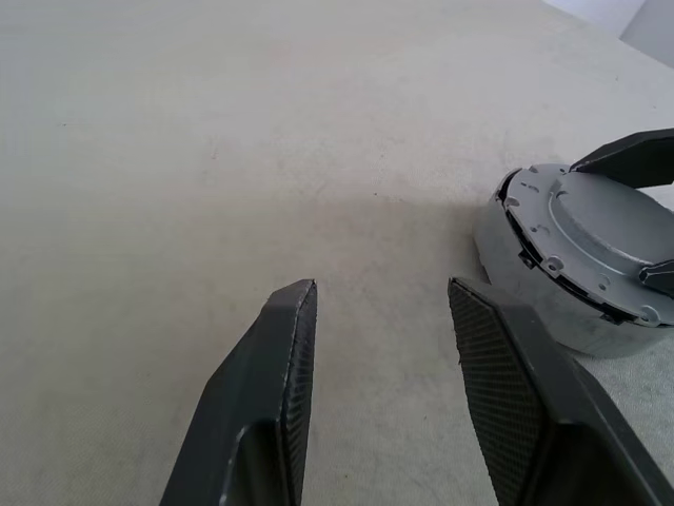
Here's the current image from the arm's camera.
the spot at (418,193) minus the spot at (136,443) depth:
10.4 centimeters
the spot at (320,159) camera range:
22.5 centimeters
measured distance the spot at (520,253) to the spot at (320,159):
11.5 centimeters
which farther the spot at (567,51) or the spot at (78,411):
The spot at (567,51)
